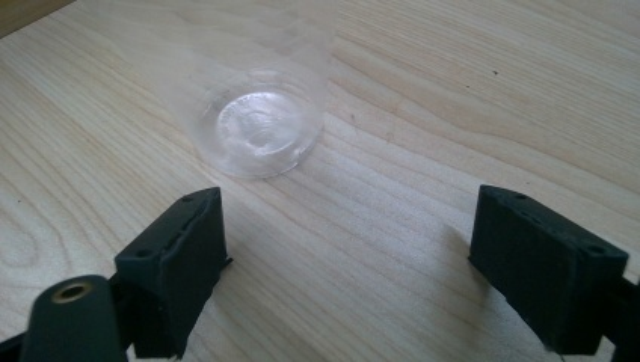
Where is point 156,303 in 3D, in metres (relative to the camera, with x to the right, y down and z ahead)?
(-0.029, 0.022, 0.058)

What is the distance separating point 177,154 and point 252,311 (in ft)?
0.208

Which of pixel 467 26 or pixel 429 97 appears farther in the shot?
pixel 467 26

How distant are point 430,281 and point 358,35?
0.376ft

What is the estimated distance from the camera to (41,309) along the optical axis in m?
0.050

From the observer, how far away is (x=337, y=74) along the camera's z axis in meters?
0.141

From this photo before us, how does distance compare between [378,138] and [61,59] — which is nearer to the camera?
[378,138]

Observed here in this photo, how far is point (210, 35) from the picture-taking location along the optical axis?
0.154m

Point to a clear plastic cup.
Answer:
(260, 128)

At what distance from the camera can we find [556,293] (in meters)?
0.062

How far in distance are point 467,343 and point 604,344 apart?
0.101 ft

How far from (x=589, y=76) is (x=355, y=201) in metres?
0.120

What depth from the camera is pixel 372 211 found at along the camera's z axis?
0.361 feet

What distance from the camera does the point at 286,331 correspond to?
9.2cm

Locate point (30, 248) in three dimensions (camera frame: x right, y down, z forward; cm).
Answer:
(-9.2, 2.1, 10.3)

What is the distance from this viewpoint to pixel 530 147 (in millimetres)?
123

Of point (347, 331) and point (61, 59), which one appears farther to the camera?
point (61, 59)

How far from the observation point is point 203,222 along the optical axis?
74 mm

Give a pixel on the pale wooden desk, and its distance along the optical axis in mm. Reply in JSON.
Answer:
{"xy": [453, 98], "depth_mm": 135}
